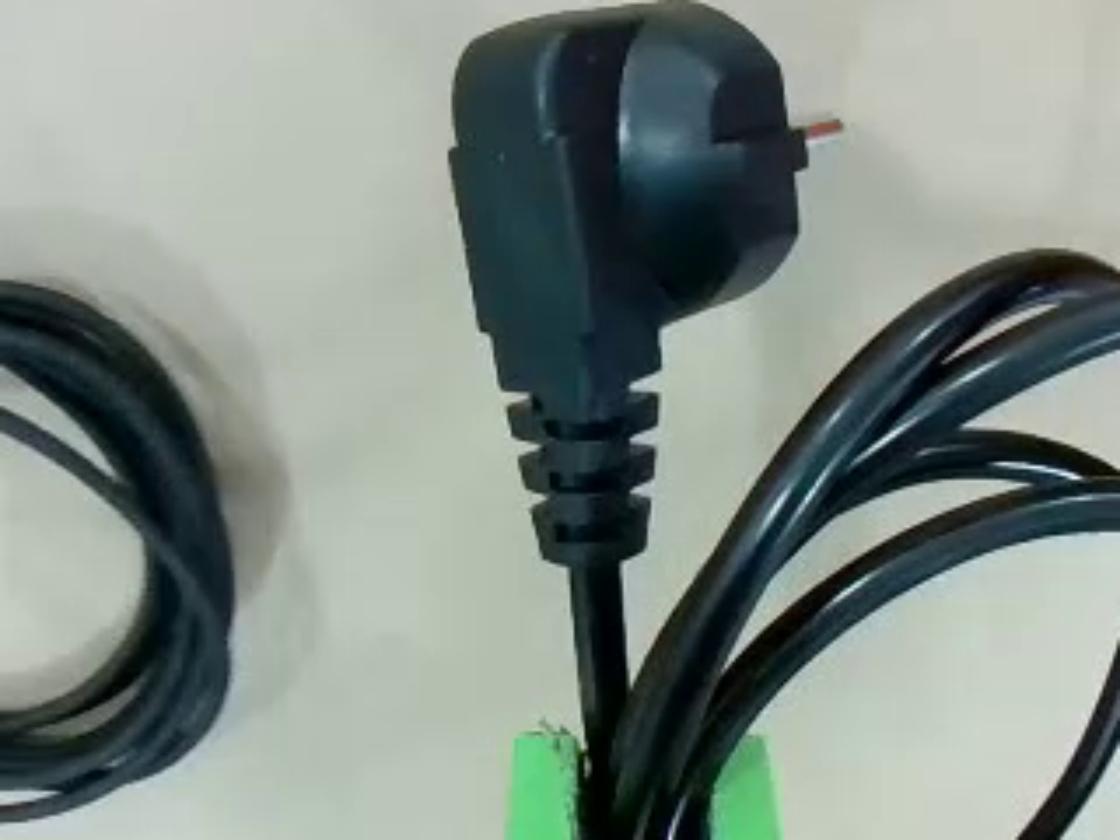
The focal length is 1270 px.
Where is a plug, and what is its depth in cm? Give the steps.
Pixel: (631, 152)
Endpoints: (479, 308), (788, 249)
Apparent size = √((788 - 479)² + (308 - 249)²) = 315 px
True size ≈ 3.3 cm
Depth = focal length · true size / apparent size = 1270 · 3.3 / 315 = 13.3 cm
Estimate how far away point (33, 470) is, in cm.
25.2
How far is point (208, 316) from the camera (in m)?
0.246
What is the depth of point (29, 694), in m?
0.271
